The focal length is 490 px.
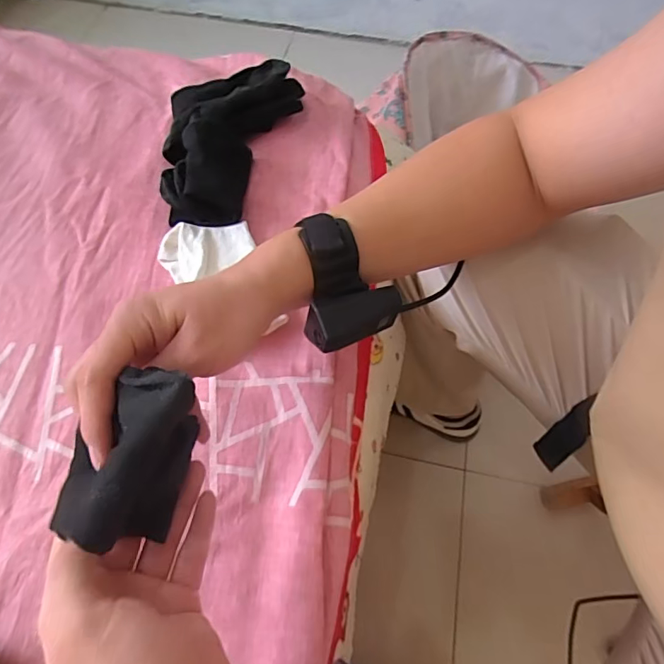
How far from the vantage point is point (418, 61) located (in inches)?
38.02

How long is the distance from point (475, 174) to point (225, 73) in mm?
418

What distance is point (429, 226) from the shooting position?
366 mm

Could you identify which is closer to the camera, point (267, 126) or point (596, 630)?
point (267, 126)

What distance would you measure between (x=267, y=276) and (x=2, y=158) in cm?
38.8

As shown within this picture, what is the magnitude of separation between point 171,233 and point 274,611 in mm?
328

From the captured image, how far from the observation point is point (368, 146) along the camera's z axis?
56.3 cm

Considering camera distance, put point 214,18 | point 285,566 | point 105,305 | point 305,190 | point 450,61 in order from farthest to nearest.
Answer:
point 214,18
point 450,61
point 305,190
point 105,305
point 285,566

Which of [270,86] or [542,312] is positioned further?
[270,86]

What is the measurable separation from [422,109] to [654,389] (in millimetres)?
899

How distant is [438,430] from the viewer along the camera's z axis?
0.871 meters

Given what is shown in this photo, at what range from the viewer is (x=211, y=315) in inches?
11.64

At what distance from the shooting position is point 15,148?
0.508 m

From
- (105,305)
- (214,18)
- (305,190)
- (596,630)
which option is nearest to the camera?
(105,305)

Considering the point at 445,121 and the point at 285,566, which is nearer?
the point at 285,566

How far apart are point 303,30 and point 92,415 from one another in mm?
1533

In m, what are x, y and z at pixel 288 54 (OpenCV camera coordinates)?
(-0.134, -0.854, 1.460)

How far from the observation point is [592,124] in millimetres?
313

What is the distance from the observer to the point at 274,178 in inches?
19.56

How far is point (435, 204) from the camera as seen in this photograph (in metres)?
0.360

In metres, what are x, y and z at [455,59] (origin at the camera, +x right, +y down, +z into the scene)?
(0.255, -0.569, 0.999)

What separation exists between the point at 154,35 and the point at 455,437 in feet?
4.808

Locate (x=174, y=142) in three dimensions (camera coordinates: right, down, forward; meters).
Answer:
(-0.158, -0.190, 0.475)
